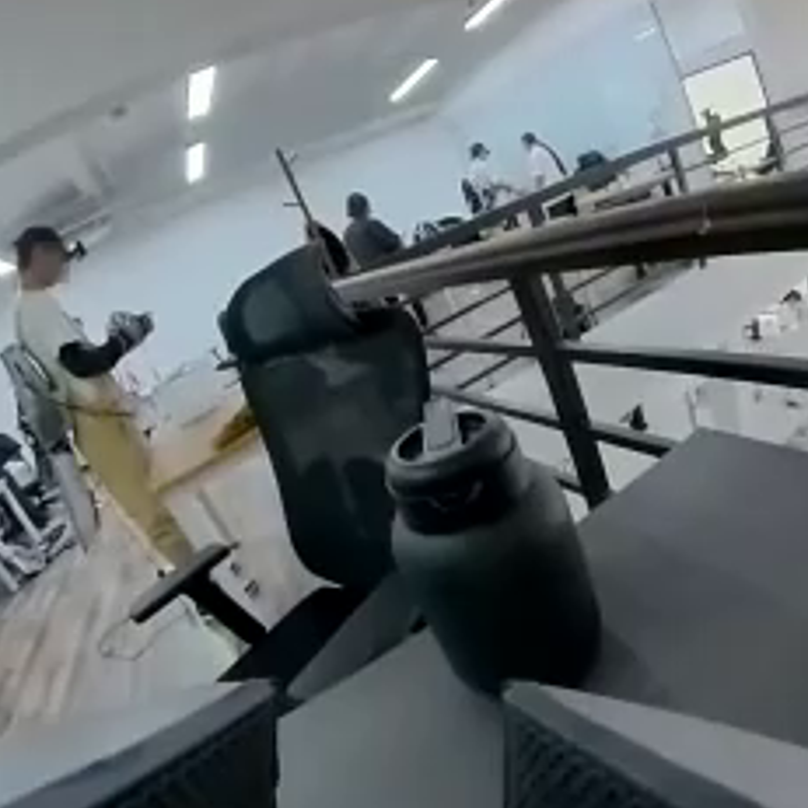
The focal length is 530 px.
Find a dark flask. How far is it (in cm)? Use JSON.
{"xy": [491, 554], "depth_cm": 33.3}
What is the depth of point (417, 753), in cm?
37.4
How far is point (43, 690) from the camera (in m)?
2.470
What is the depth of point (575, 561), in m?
0.358
